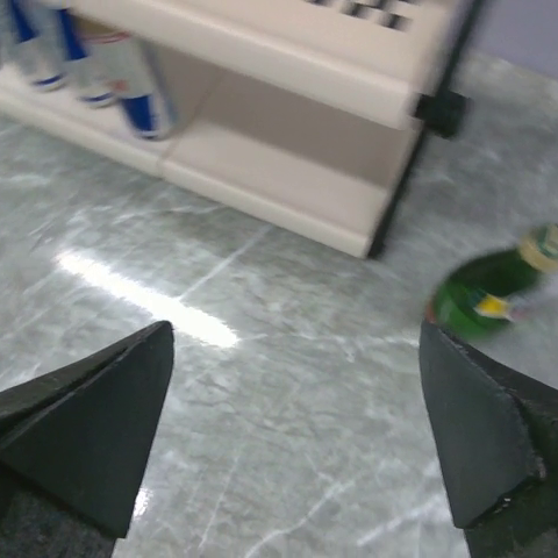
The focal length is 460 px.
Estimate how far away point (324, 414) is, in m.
0.417
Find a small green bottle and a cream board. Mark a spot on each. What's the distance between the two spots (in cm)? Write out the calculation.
Small green bottle: pixel (488, 293), depth ≈ 33.3 cm
Cream board: pixel (333, 57), depth ≈ 26.5 cm
Gap across the image ≈ 18.3 cm
Depth gap = 33.3 - 26.5 = 6.8 cm
Straight-line distance = sqrt(gap across the image^2 + depth gap^2) = sqrt(18.3^2 + 6.8^2) = 19.5 cm
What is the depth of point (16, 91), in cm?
49.7
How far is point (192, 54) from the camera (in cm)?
28.7
